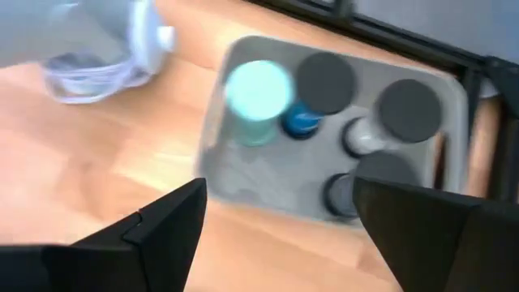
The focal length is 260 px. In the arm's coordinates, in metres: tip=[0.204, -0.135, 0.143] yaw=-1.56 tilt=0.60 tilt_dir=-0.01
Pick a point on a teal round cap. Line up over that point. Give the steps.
Teal round cap: pixel (260, 90)
Spot straight below the gripper: (267, 201)
Offset right in the picture ≈ -0.008 m
Offset up in the picture ≈ 0.072 m
Picture right, in the arm's axes = (cos(yaw), sin(yaw)) = (cos(-1.56), sin(-1.56)) = (0.011, -1.000)
Picture up, in the arm's axes = (-sin(yaw), cos(yaw)) = (1.000, 0.011)
Move = offset right × picture right + offset up × picture up = -0.008 × (0.011, -1.000) + 0.072 × (1.000, 0.011) = (0.072, 0.009) m
Target = tip + move = (0.204, -0.135) + (0.072, 0.009) = (0.276, -0.126) m
Distance to move = √(0.072² + 0.009²) = 0.073 m
Lined up already (within 0.02 m)? 0.073 ≥ 0.02, so no
